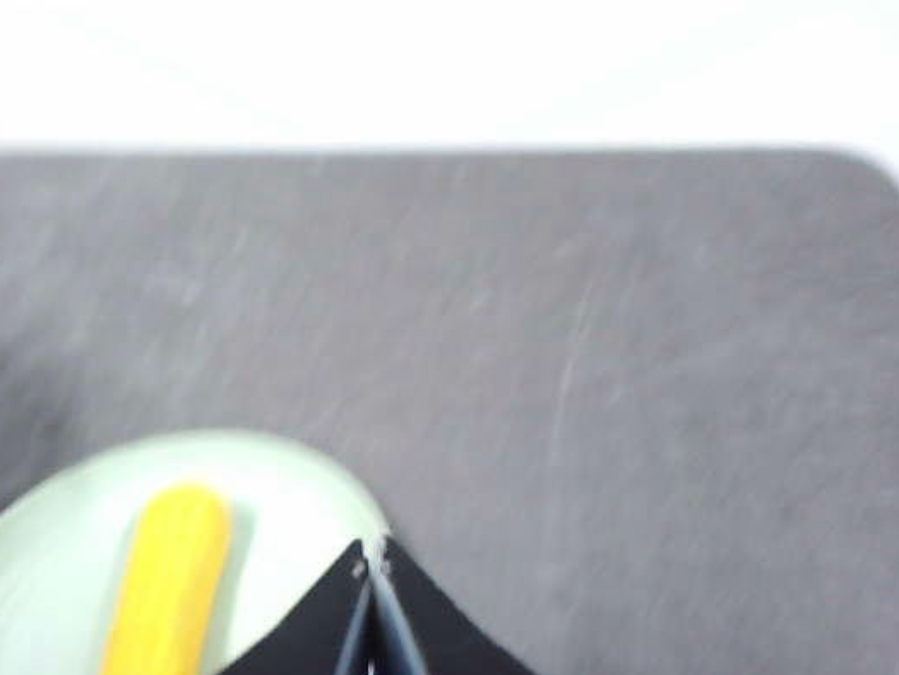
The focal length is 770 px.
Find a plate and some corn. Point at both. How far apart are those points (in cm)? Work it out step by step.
Plate: pixel (11, 633), depth ≈ 34.4 cm
Corn: pixel (182, 531), depth ≈ 33.8 cm
Gap across the image ≈ 8.9 cm
Depth gap = 34.4 - 33.8 = 0.6 cm
Straight-line distance = sqrt(gap across the image^2 + depth gap^2) = sqrt(8.9^2 + 0.6^2) = 8.9 cm
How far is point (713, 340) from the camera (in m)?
0.50
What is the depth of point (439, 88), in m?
0.73
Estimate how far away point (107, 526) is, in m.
0.39
